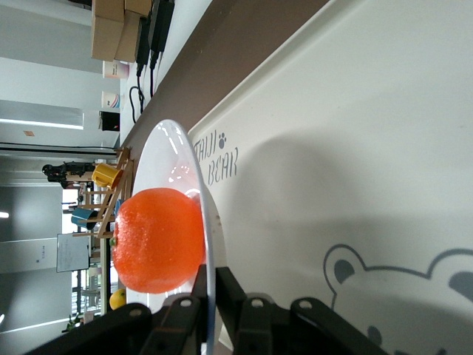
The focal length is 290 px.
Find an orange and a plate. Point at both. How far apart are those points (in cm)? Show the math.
Orange: pixel (158, 249), depth ~ 17.8 cm
Plate: pixel (168, 164), depth ~ 25.0 cm
Gap in the image plane ~ 5.8 cm
Depth gap = 25.0 - 17.8 = 7.2 cm
Distance = sqrt(gap in the image plane**2 + depth gap**2) = sqrt(5.8**2 + 7.2**2) = 9.2 cm
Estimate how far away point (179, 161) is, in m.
0.237
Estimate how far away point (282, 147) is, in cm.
23.2
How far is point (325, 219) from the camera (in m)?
0.190
